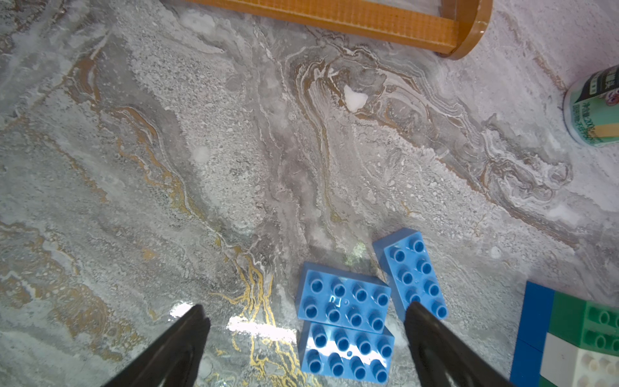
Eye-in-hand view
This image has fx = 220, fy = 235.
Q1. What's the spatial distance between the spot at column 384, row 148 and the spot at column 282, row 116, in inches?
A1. They're about 3.4 in apart.

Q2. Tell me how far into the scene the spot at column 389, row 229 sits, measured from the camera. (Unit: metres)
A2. It's roughly 0.178 m from the lens.

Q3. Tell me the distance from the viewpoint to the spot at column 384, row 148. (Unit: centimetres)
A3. 18.0 cm from the camera.

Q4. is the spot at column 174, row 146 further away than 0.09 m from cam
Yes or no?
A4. Yes

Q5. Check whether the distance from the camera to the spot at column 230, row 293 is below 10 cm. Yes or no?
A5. No

